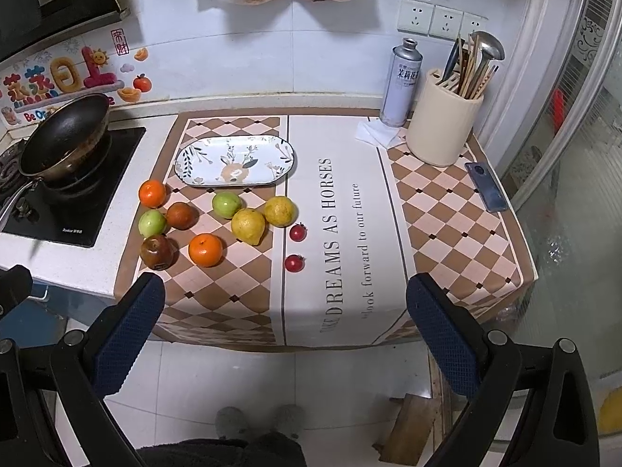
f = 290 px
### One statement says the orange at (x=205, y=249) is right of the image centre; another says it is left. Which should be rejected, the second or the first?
the first

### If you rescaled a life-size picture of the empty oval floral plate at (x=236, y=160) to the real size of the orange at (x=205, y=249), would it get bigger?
no

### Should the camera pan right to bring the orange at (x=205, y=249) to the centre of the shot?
no

